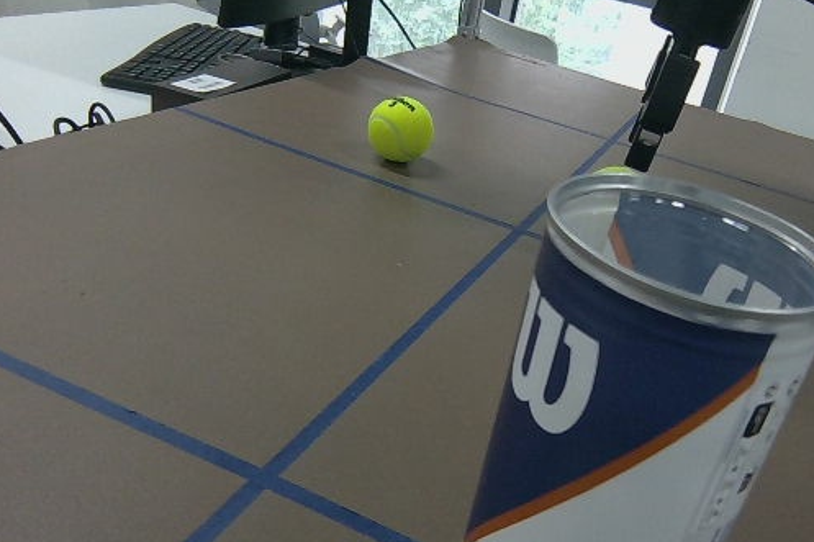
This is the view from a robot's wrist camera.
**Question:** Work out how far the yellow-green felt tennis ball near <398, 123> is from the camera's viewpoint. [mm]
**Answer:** That's 764 mm.

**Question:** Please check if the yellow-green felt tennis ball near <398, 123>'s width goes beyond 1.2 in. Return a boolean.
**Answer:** true

